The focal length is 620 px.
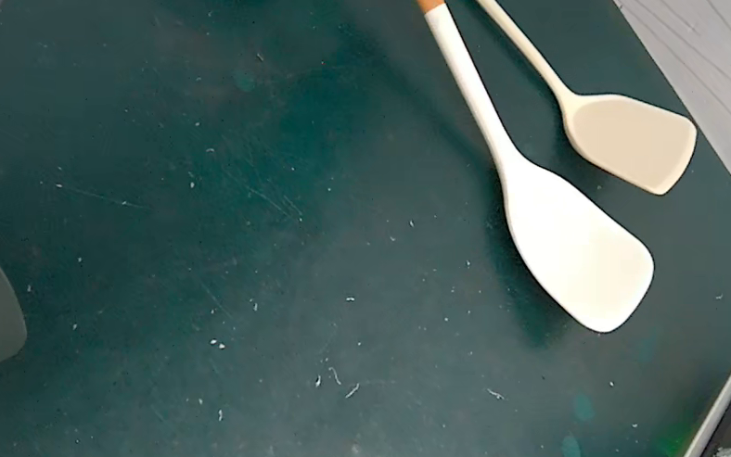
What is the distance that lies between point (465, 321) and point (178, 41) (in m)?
0.216

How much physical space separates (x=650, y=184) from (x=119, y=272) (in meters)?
0.336

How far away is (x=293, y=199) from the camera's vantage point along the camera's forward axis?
0.340 m

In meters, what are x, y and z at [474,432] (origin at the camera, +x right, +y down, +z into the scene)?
(0.061, 0.104, 0.340)

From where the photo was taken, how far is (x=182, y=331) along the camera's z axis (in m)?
0.293

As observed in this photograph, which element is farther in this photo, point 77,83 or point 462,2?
point 462,2

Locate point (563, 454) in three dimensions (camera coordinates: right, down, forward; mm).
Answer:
(117, 124, 361)

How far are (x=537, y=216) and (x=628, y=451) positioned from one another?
14.9 centimetres

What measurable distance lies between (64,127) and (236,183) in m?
0.082

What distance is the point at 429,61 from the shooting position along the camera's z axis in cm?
42.0

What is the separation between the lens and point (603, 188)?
456 mm

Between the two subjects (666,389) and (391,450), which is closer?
(391,450)

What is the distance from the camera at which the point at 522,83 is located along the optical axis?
17.86 inches

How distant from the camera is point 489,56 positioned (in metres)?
0.449

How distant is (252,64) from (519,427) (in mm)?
247

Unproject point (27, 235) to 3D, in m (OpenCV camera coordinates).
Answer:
(-0.145, 0.003, 0.278)

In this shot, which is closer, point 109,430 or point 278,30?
point 109,430

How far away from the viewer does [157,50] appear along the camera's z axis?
335 millimetres

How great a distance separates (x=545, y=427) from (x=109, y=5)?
325mm

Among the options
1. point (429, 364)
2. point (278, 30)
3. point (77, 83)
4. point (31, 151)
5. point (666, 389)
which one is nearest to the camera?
point (31, 151)

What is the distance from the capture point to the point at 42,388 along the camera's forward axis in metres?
0.262

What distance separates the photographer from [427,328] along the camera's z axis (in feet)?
1.145

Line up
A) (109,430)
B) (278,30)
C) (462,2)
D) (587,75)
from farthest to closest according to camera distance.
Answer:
(587,75) → (462,2) → (278,30) → (109,430)
